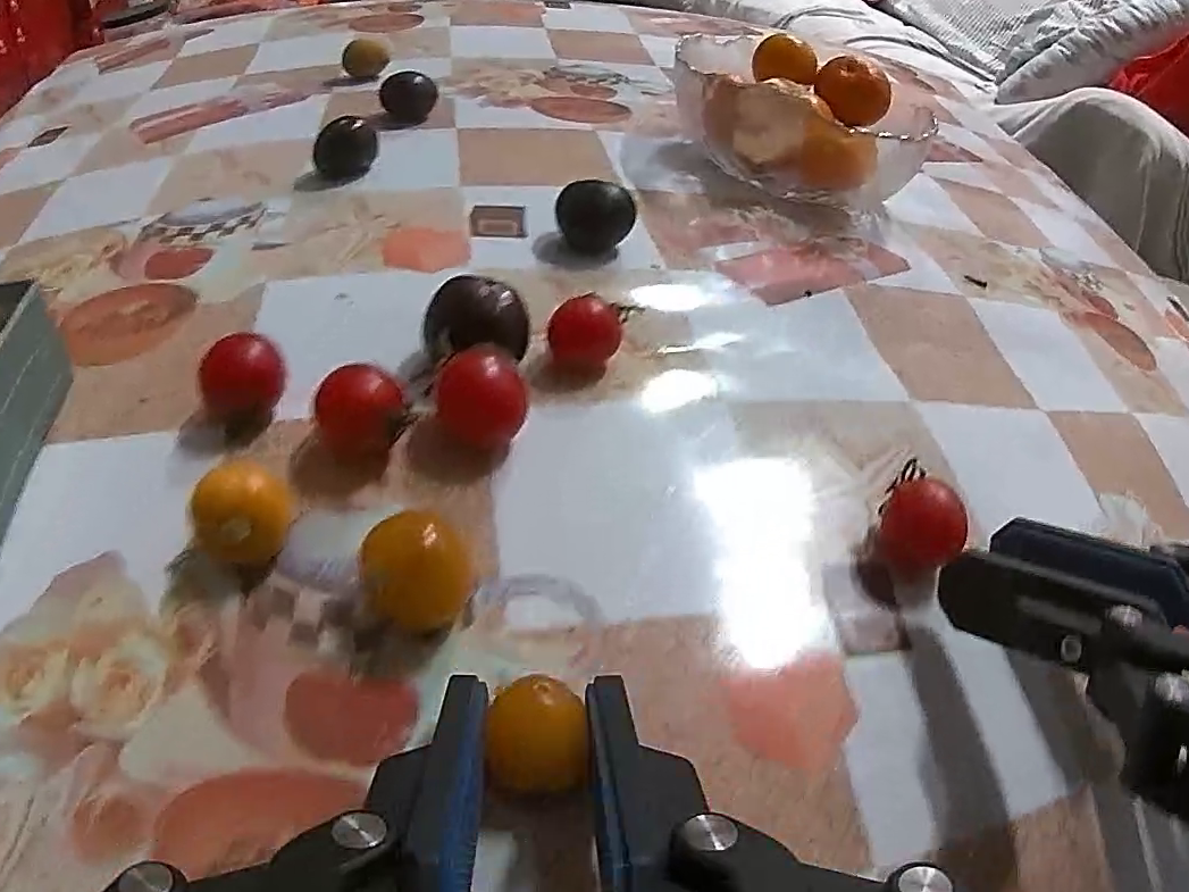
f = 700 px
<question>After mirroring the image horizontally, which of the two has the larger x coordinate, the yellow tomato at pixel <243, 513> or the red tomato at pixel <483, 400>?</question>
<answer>the yellow tomato</answer>
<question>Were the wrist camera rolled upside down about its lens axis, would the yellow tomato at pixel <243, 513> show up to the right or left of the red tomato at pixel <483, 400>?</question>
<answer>right</answer>
